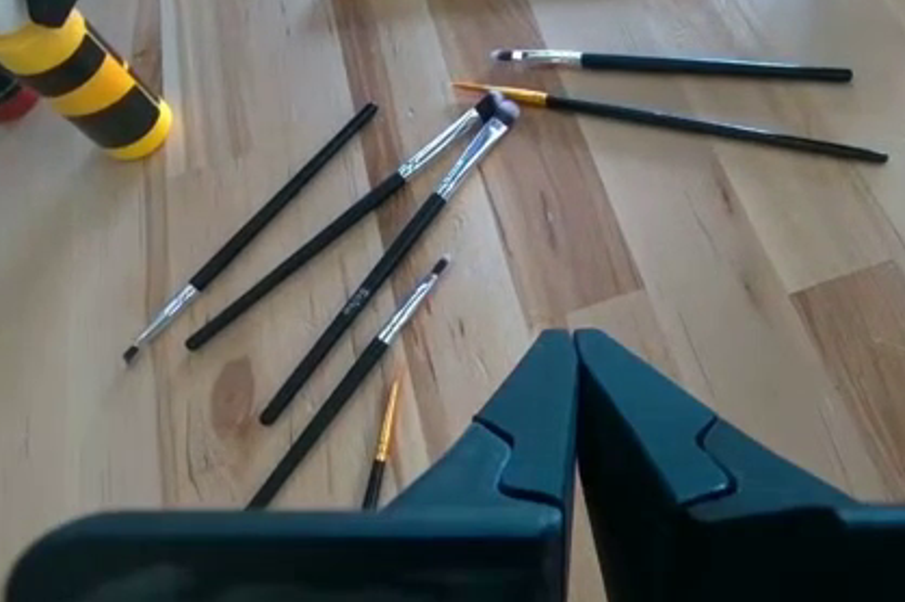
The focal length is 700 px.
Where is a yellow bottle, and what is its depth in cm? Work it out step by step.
Pixel: (61, 59)
Edges: (24, 79), (79, 15)
Size in pixels = sqrt((79 - 24)**2 + (79 - 15)**2) = 84 px
Real size ~ 3.1 cm
Distance from the camera = focal length * real size / size in pixels = 700 * 3.1 / 84 = 25.8 cm
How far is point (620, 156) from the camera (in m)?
0.27
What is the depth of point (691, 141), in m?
0.27
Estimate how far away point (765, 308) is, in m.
0.24
